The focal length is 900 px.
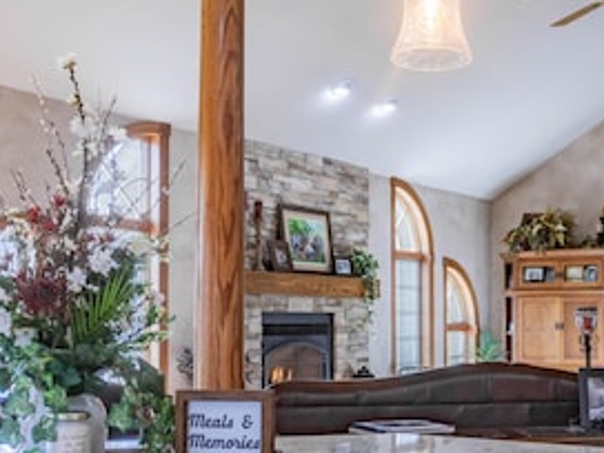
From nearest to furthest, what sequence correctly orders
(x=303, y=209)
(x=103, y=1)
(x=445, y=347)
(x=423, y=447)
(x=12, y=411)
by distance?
(x=12, y=411), (x=423, y=447), (x=103, y=1), (x=303, y=209), (x=445, y=347)

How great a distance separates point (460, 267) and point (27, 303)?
364 inches

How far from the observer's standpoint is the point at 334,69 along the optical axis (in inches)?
292

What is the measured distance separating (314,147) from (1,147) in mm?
2937

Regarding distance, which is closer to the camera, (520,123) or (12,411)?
(12,411)

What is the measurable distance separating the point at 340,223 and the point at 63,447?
7.25m

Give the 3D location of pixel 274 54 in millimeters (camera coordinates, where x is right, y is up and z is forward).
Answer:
(-187, 1275, 6961)

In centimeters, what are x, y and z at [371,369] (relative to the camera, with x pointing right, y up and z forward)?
(69, -141, 879)

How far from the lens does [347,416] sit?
3377 millimetres

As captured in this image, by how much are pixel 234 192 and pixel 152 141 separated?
390 centimetres

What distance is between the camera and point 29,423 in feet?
4.77

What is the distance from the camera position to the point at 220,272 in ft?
11.4

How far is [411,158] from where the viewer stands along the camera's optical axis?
9.19 meters

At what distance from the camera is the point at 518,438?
3.03m

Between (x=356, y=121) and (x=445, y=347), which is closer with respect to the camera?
(x=356, y=121)

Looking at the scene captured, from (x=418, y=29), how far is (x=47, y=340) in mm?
1226

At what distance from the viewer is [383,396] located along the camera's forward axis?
345 centimetres

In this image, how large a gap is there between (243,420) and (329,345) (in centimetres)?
683

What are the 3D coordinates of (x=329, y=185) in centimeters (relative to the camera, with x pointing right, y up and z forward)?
(27, 38, 859)

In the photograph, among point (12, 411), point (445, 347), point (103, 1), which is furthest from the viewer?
point (445, 347)

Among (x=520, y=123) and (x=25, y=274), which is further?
(x=520, y=123)

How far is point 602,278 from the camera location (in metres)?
9.57

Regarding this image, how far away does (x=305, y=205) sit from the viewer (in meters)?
8.28
